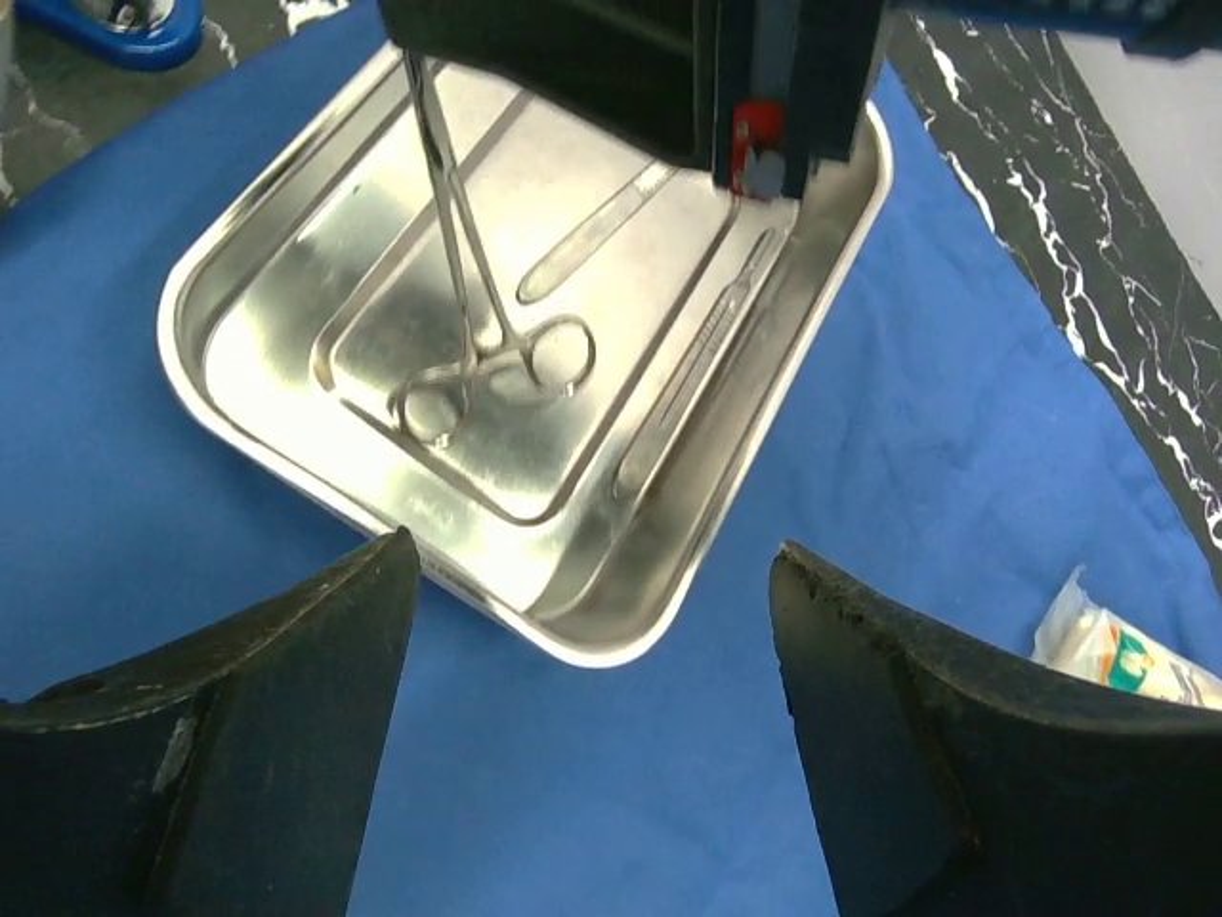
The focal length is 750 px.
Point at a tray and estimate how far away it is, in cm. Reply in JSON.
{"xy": [566, 514], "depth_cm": 25.7}
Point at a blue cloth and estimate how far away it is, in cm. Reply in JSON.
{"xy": [948, 457], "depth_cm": 34.2}
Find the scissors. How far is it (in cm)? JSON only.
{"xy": [430, 405], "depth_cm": 24.0}
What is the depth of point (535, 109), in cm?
26.9
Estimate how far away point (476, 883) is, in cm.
22.8
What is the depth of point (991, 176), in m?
0.396
